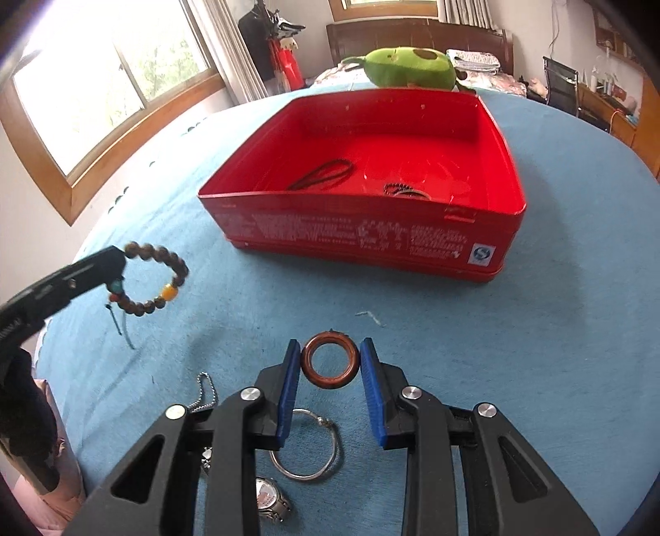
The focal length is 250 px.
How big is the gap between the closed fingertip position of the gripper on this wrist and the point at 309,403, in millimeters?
47

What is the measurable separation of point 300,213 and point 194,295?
0.439 ft

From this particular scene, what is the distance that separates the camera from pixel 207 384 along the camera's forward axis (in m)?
0.167

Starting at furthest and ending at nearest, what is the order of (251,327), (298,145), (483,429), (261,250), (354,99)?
1. (298,145)
2. (354,99)
3. (261,250)
4. (251,327)
5. (483,429)

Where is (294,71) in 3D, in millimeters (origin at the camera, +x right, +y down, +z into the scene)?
(-305, -1814, 1618)

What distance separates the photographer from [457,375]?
0.443ft

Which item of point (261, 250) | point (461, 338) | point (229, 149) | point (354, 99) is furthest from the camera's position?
point (229, 149)

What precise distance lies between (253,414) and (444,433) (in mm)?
59

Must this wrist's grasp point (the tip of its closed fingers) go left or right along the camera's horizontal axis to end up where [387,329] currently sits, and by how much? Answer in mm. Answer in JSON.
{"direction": "right", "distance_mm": 37}

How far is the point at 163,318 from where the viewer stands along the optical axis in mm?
211

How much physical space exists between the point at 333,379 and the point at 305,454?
6.3 centimetres

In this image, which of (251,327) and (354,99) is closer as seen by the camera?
(251,327)

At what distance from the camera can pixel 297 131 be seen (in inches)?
12.40

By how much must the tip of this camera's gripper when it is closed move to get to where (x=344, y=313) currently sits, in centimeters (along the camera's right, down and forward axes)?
(0.9, -1.4, 4.7)

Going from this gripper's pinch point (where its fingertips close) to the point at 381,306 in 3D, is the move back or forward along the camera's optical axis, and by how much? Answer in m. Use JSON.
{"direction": "forward", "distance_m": 0.043}

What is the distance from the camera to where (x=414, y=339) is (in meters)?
0.154

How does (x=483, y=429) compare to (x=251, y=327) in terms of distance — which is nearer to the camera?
(x=483, y=429)

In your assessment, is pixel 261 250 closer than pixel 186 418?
No

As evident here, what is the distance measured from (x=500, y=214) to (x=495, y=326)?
7.7cm

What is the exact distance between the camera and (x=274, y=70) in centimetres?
162.3

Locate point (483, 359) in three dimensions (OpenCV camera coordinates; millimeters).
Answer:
(98, 50, 135)

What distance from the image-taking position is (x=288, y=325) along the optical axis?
180 millimetres

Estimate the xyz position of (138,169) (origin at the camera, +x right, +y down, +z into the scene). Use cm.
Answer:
(-109.5, -63.9, 103.6)

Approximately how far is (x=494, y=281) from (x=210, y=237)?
0.278 metres

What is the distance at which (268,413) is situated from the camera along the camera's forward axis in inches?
2.87

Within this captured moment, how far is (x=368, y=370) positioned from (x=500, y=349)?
104 millimetres

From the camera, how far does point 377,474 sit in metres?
0.115
